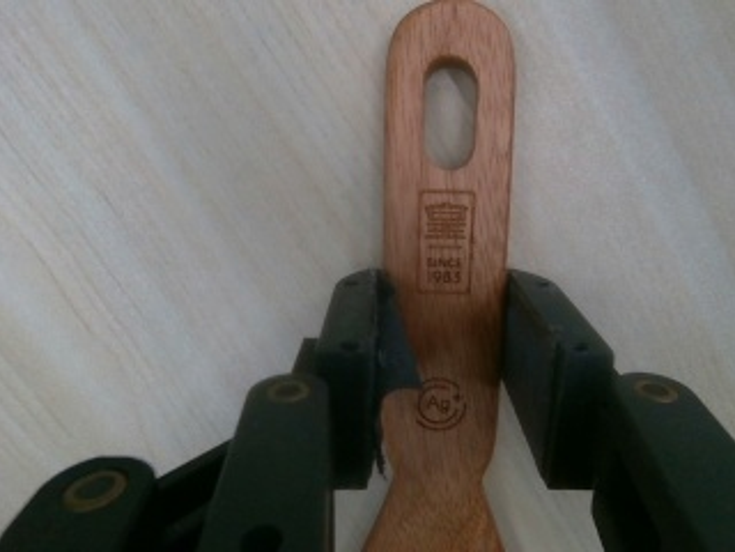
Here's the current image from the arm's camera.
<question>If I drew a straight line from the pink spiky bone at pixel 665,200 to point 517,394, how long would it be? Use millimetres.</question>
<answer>I can't tell, because I don't see any pink spiky bone.</answer>
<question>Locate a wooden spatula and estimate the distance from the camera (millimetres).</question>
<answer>449,231, 90 mm</answer>
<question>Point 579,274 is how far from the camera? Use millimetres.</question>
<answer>About 115 mm from the camera.</answer>
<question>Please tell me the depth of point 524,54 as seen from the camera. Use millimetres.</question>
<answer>Somewhere near 101 mm.</answer>
